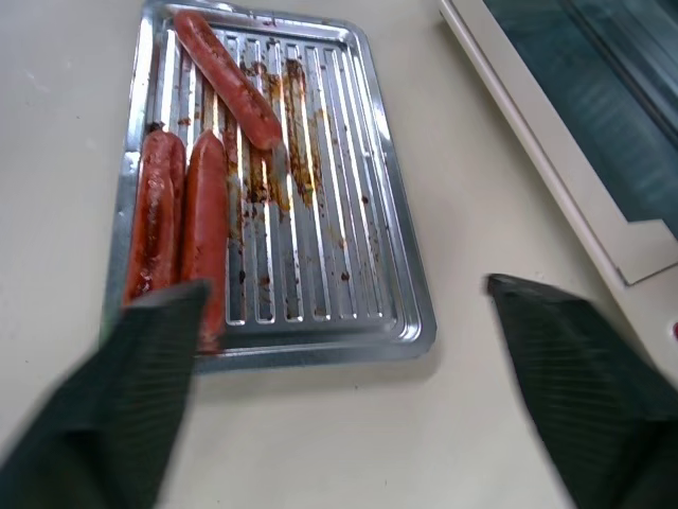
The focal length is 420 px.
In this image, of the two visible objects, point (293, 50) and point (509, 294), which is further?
point (293, 50)

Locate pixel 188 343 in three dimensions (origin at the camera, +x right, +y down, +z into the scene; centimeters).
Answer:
(-2.9, 1.7, 8.1)

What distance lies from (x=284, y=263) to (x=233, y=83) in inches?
4.17

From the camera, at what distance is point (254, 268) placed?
201 mm

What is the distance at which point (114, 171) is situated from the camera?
0.702 ft

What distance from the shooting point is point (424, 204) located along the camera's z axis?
0.842ft

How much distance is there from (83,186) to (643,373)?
23.2 cm

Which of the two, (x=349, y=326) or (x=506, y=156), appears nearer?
(x=349, y=326)

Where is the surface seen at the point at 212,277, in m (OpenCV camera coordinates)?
(-0.052, 0.010, 0.177)

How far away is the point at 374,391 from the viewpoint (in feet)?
0.625

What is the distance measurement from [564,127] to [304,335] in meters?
0.173

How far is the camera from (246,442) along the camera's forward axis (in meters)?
0.166

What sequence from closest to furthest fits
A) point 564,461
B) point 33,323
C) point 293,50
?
point 564,461 < point 33,323 < point 293,50

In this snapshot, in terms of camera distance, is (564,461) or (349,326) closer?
(564,461)

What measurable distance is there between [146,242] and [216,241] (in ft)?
0.095

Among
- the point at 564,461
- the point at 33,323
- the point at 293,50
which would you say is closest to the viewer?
the point at 564,461

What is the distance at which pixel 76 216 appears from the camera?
20.0cm

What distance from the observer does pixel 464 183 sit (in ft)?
0.884

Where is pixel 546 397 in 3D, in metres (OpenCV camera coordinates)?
(0.038, 0.026, 0.074)

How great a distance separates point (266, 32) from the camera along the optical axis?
27.7cm

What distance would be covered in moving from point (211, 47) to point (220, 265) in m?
0.136

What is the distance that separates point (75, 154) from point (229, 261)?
0.103 meters

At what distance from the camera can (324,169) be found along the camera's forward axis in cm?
24.2
